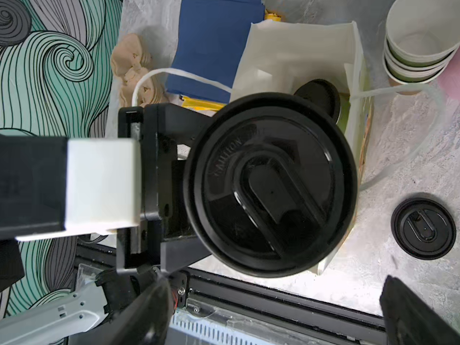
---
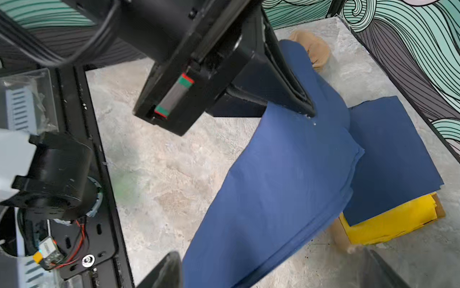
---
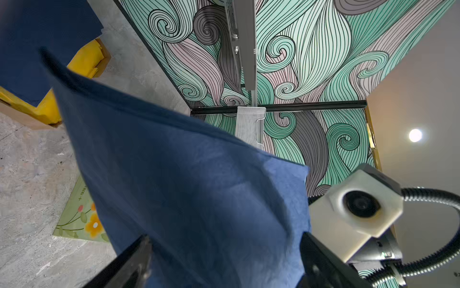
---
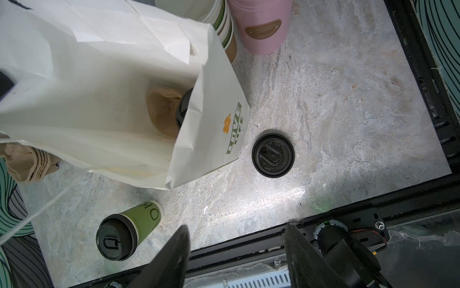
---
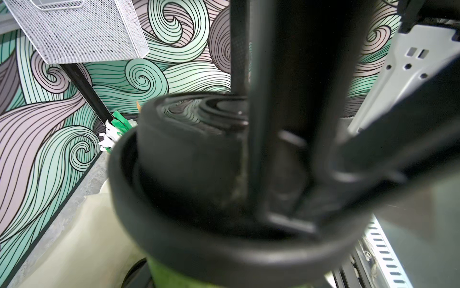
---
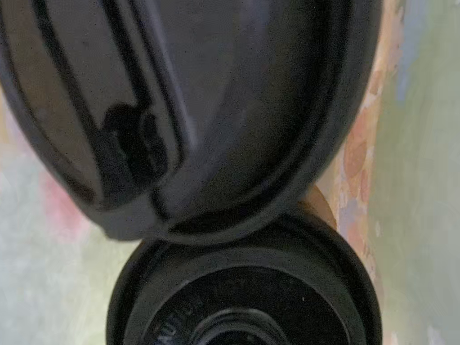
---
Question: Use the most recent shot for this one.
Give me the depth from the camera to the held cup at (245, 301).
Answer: 7.7 centimetres

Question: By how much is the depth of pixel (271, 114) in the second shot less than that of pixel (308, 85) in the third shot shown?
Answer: 63.6 centimetres

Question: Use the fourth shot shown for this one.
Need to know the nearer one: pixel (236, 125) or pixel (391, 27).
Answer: pixel (236, 125)

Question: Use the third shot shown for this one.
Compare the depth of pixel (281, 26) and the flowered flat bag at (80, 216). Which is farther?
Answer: pixel (281, 26)

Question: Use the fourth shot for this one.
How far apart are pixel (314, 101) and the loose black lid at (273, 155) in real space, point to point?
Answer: 13.4 centimetres

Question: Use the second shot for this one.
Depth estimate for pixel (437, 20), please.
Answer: 49.0 centimetres

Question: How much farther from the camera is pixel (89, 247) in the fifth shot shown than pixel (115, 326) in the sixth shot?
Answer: 8.3 centimetres

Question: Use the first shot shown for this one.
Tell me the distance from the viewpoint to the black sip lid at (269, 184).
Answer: 11.5 centimetres

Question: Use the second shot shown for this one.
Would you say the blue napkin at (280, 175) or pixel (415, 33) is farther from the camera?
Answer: pixel (415, 33)

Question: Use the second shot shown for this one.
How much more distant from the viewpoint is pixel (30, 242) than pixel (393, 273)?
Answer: 34.1 centimetres

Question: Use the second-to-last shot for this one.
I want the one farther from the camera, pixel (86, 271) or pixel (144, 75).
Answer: pixel (144, 75)

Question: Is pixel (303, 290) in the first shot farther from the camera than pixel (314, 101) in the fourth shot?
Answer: yes

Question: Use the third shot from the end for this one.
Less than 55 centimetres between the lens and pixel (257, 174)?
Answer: yes

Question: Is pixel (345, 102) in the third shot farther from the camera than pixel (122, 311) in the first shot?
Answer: yes

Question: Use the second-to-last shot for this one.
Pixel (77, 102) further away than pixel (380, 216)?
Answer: yes

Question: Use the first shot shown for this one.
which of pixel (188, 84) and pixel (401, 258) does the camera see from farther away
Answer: pixel (188, 84)

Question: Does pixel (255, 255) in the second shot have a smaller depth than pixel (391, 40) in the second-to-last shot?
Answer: yes

